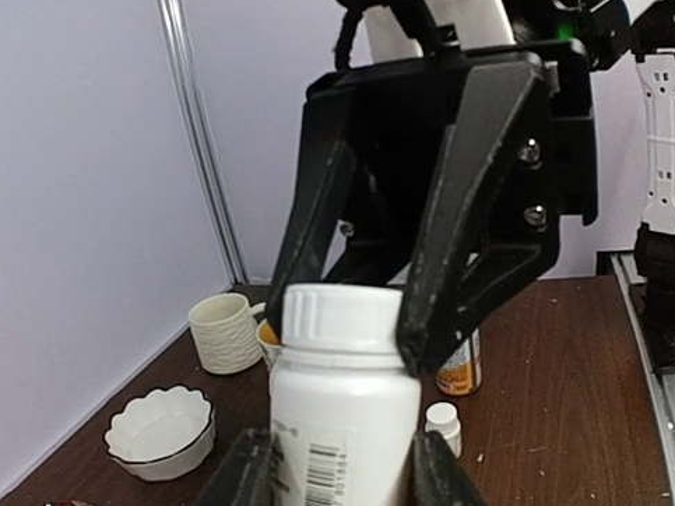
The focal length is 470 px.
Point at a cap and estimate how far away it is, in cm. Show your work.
Location: (327, 316)
Edges: (284, 314), (396, 322)
Size in pixels = sqrt((396 - 284)^2 + (322 - 314)^2) = 112 px
True size: about 2.2 cm
Distance = focal length * true size / size in pixels = 470 * 2.2 / 112 = 9.2 cm
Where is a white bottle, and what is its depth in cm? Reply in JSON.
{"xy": [345, 400], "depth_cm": 8.1}
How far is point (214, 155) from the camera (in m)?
0.918
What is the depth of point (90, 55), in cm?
66.9
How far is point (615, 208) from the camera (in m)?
0.682
